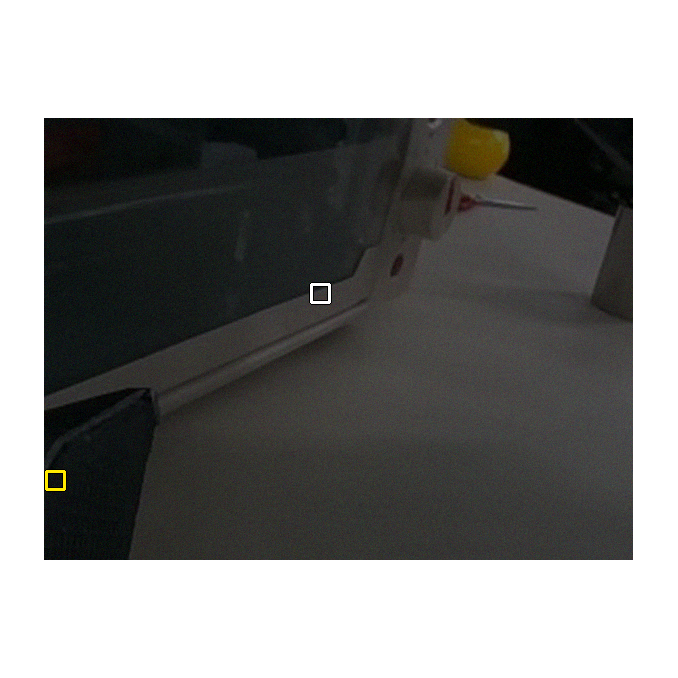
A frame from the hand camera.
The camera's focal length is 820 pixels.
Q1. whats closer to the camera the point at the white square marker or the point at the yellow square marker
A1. The point at the yellow square marker.

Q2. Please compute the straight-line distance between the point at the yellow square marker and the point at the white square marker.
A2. 31.1 cm.

